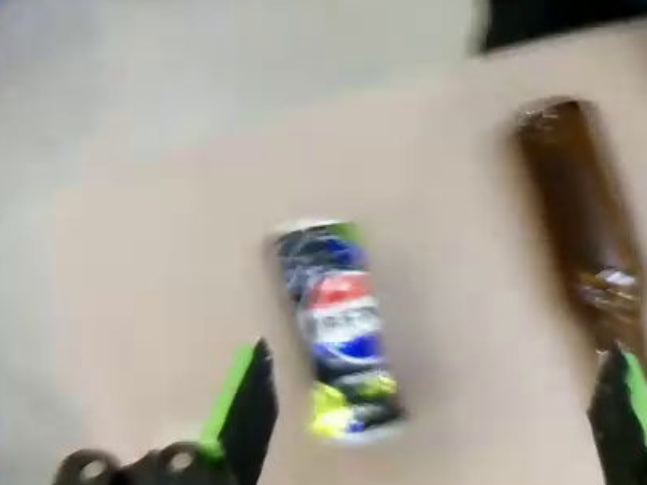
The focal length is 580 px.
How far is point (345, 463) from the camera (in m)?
0.289
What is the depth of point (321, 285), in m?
0.277
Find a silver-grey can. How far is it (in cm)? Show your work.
Location: (339, 331)
Edge pixels: (300, 340), (380, 323)
Apparent size = √((380 - 300)² + (340 - 323)²) = 82 px
Physical size ≈ 3.9 cm
Distance from the camera = focal length × physical size / apparent size = 580 × 3.9 / 82 = 27.6 cm
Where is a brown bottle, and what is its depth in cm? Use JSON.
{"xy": [583, 216], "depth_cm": 29.0}
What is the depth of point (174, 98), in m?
1.236
